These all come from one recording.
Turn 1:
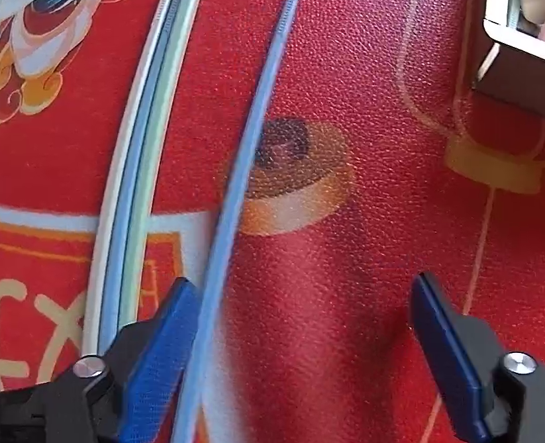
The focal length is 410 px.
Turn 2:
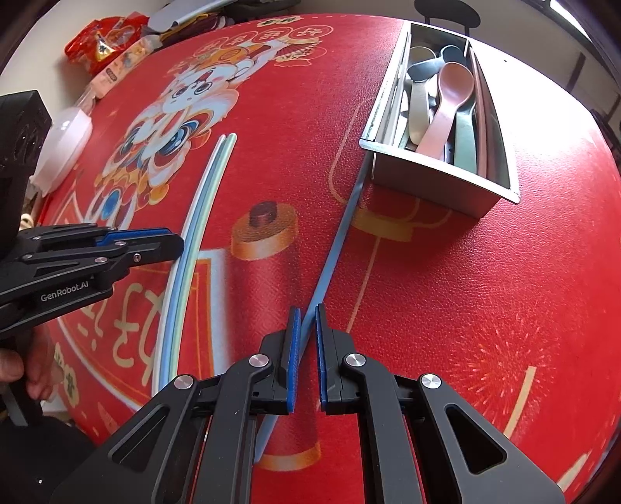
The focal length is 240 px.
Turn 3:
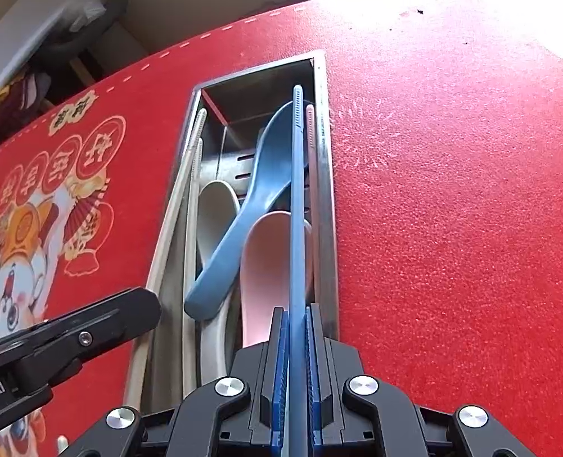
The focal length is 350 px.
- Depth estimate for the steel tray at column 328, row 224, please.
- 14.9 cm.
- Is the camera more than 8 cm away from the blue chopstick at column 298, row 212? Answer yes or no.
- Yes.
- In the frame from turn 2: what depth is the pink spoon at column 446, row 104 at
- 13.5 cm.
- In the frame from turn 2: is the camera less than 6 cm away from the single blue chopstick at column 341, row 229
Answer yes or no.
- No.
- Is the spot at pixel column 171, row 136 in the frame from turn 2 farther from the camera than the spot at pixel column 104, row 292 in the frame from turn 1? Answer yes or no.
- Yes.
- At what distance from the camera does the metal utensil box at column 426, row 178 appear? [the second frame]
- 11.9 cm.
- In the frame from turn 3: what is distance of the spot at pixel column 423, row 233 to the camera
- 17.3 cm.
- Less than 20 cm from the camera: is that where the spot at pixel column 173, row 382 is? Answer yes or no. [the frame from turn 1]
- Yes.
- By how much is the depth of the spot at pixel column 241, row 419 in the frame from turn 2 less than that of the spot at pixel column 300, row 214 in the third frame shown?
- 9.0 cm.
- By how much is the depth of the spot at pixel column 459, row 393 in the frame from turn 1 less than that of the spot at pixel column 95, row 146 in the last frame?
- 24.9 cm.
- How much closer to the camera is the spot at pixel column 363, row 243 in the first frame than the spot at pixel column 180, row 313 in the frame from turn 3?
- 4.1 cm.
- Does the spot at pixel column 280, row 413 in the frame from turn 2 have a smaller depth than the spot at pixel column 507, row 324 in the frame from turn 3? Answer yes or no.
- Yes.
